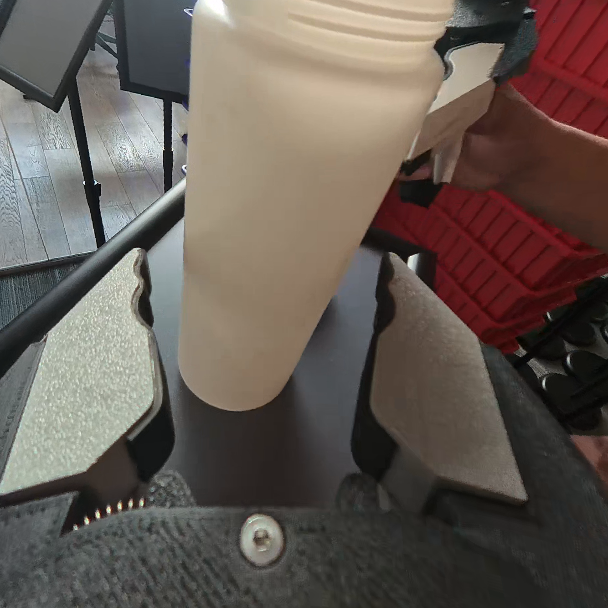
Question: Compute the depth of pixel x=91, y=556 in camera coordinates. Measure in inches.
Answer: 1.9 inches.

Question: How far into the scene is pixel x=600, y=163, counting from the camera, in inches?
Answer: 12.0 inches.

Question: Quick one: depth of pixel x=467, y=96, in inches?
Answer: 6.8 inches.

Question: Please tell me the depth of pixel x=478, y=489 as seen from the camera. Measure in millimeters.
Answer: 65 millimeters.

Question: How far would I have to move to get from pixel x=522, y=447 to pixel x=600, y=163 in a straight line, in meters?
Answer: 0.327 meters.

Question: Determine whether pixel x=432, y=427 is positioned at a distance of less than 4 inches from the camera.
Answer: Yep.

